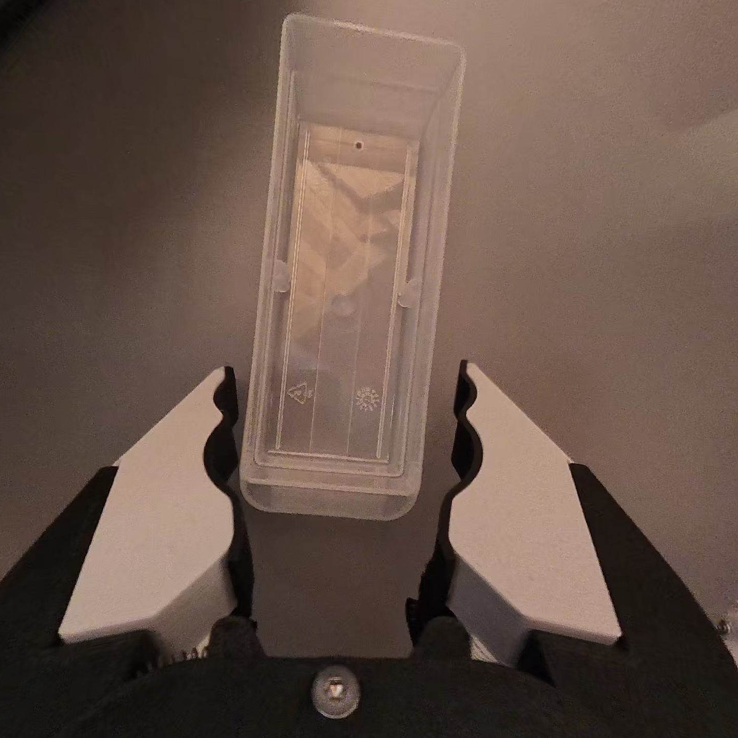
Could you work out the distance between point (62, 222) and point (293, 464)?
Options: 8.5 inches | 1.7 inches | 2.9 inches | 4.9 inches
4.9 inches
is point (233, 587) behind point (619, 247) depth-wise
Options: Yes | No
No
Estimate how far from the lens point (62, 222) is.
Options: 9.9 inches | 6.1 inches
6.1 inches
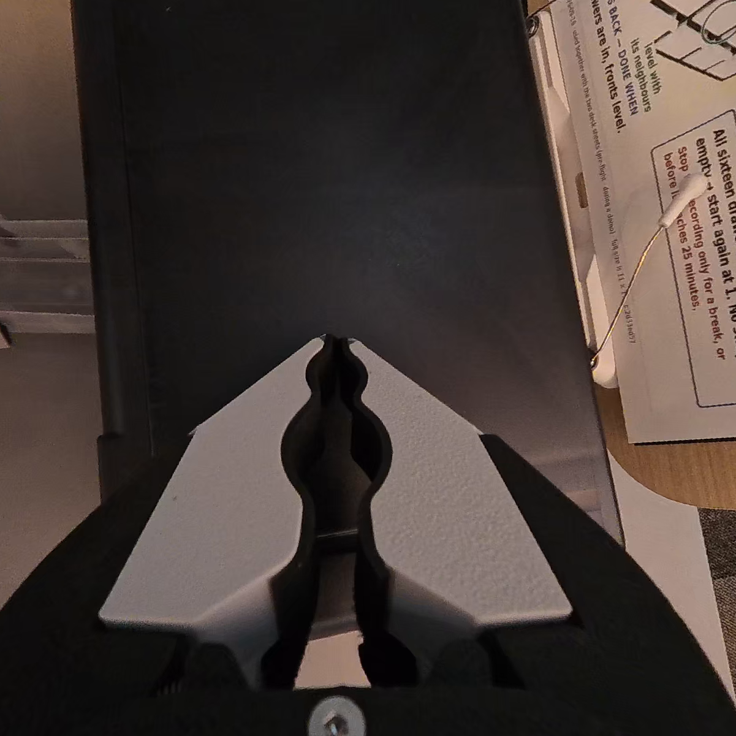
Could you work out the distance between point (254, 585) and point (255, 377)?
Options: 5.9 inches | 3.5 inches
3.5 inches
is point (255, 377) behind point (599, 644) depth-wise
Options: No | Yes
Yes
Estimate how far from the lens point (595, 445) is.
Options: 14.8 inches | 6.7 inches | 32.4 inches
6.7 inches
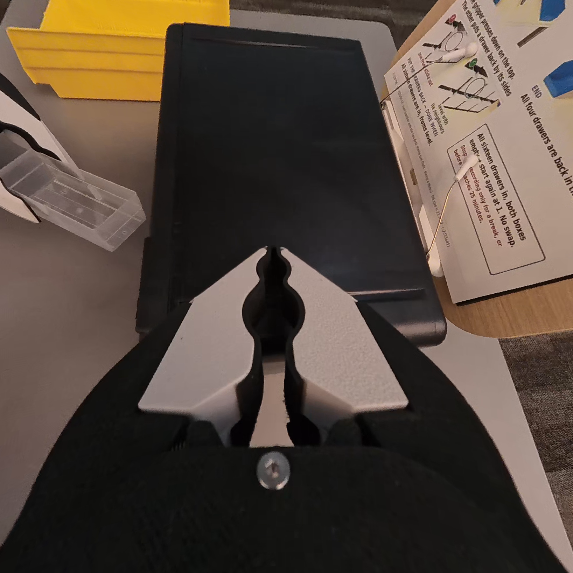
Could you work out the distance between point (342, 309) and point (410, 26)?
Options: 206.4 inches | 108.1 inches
108.1 inches
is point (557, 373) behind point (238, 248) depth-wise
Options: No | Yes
Yes
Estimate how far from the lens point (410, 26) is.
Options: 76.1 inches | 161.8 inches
76.1 inches
